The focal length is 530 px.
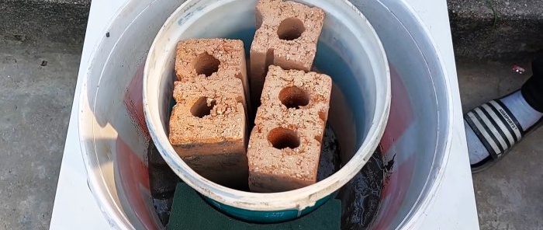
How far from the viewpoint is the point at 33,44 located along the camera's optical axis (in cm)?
157

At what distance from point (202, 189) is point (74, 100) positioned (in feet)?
1.33

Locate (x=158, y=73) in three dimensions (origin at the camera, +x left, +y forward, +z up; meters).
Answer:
(0.20, 0.92, 0.07)

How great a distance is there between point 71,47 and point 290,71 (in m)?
0.90

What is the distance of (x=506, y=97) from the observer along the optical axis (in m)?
1.45

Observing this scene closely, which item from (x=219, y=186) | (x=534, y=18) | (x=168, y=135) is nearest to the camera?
(x=219, y=186)

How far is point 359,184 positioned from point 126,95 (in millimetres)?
517

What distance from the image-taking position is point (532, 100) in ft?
4.55

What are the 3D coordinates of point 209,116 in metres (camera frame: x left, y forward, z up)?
(0.10, 0.86, 0.00)

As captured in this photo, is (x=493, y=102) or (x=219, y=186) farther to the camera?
(x=493, y=102)

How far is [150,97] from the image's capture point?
88 centimetres

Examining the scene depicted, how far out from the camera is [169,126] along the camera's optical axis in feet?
2.88

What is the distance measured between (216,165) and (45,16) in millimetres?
822

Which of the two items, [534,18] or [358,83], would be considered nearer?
[358,83]

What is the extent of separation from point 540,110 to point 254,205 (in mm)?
983

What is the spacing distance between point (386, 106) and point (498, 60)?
87 cm

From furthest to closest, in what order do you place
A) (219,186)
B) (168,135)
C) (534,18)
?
1. (534,18)
2. (168,135)
3. (219,186)

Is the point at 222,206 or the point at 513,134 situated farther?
the point at 513,134

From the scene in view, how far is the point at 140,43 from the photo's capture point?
1034 mm

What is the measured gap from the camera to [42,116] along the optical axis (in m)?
1.49

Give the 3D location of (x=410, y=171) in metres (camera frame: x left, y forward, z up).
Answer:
(-0.26, 0.99, -0.11)

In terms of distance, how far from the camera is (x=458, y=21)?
1.39m

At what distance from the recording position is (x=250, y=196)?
760mm
